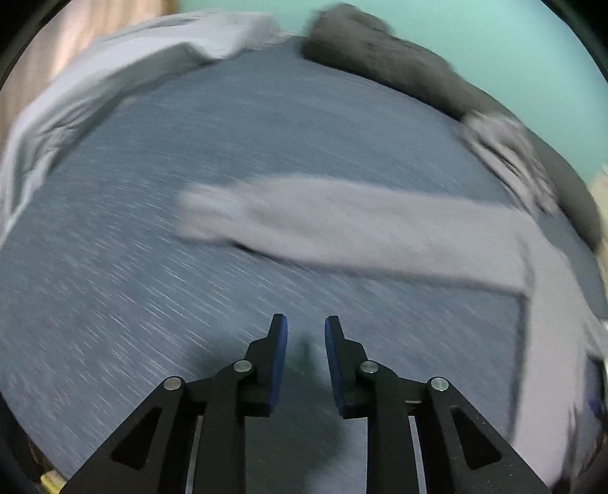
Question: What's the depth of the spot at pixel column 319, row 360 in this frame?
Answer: Maybe 17.6 cm.

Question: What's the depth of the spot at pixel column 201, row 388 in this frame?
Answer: Maybe 6.7 cm.

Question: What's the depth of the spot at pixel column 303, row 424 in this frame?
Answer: Maybe 14.9 cm.

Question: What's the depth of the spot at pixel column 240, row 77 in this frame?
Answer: Maybe 40.9 cm.

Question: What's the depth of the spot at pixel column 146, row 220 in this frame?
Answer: Maybe 19.9 cm.

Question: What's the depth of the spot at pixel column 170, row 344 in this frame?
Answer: Maybe 15.4 cm.

